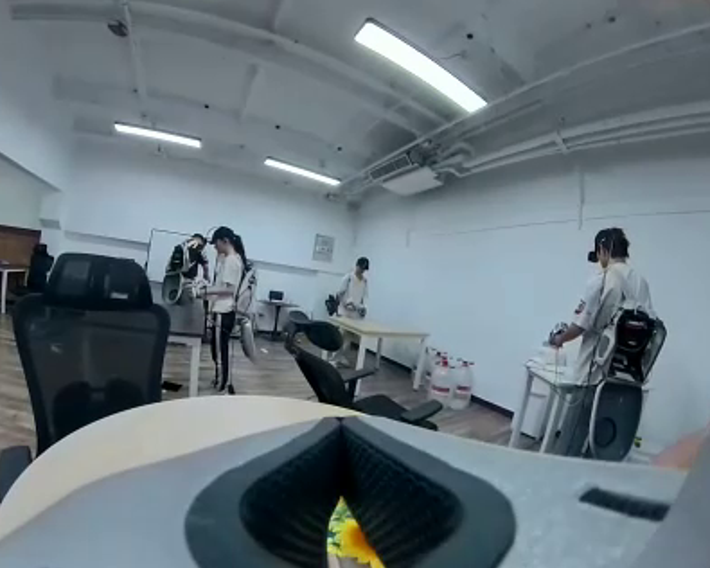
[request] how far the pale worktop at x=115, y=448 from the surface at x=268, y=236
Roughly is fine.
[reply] 17ft.
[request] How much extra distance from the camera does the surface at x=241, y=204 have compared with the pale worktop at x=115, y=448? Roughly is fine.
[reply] 15ft.
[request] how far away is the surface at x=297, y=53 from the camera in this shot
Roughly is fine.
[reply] 8ft.
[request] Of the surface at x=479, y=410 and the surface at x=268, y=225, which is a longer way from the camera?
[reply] The surface at x=268, y=225.
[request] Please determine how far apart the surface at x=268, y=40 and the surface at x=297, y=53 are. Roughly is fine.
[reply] 1ft.
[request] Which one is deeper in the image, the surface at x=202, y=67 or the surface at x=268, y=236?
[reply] The surface at x=268, y=236.
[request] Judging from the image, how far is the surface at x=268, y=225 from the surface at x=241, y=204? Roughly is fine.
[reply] 2ft.
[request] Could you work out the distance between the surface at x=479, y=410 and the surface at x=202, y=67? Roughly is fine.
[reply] 18ft.
